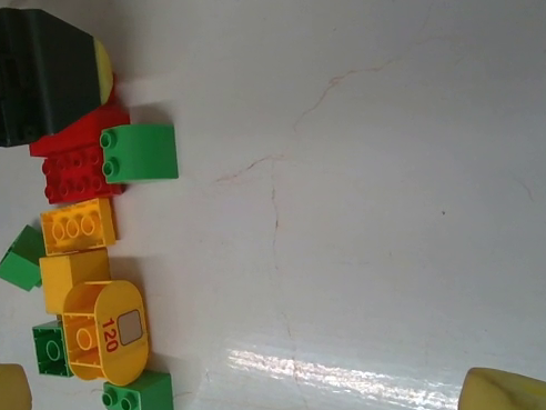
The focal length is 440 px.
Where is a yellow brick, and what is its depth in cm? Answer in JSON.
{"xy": [61, 270], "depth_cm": 27.9}
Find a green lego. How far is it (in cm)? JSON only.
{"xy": [145, 400], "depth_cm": 25.8}
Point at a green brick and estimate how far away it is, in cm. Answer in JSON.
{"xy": [49, 341], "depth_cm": 27.6}
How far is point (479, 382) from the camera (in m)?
0.087
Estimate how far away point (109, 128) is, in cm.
26.5
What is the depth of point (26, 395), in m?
0.095
